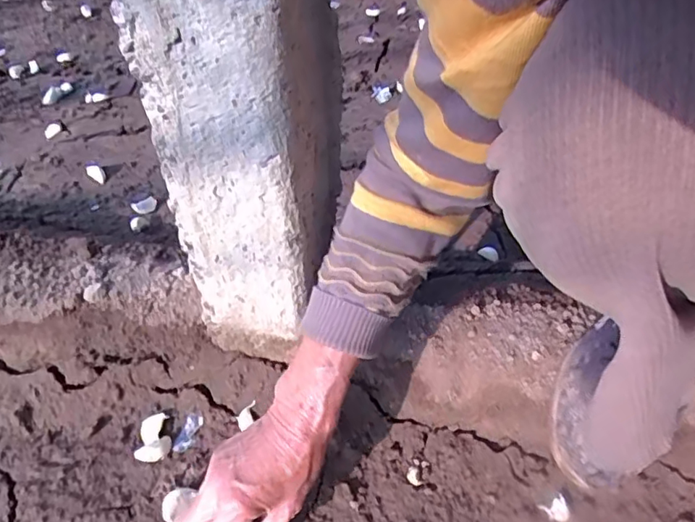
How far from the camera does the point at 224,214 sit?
43.7 centimetres

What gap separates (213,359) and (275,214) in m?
0.222

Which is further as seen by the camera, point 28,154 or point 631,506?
point 28,154

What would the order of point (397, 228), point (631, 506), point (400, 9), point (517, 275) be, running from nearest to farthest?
point (397, 228)
point (631, 506)
point (517, 275)
point (400, 9)

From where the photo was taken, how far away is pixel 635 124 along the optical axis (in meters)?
0.181

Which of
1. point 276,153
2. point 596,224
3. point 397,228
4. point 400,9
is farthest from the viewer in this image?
point 400,9

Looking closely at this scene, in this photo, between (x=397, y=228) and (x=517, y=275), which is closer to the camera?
(x=397, y=228)

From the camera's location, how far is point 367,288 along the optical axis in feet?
1.403

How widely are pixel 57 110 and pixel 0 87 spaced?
23.1 cm

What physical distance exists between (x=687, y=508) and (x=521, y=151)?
1.481 ft

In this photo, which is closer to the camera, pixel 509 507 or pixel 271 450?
pixel 271 450

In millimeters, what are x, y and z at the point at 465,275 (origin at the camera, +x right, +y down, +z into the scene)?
(147, 17, 697)

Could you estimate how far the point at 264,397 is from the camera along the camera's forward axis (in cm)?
57.0

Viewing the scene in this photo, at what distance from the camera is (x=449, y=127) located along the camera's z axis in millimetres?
326

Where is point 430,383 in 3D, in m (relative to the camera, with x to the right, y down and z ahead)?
(0.080, 0.118, 0.542)

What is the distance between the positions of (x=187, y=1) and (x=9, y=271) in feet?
1.621

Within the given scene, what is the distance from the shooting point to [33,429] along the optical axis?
587mm

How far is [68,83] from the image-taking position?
1196mm

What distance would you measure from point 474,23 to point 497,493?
413 mm

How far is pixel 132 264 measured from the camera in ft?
2.147

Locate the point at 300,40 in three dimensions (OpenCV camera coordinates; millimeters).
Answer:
(-30, -142, 363)

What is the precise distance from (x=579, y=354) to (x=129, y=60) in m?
0.436

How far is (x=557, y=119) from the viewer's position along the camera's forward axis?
0.660 feet
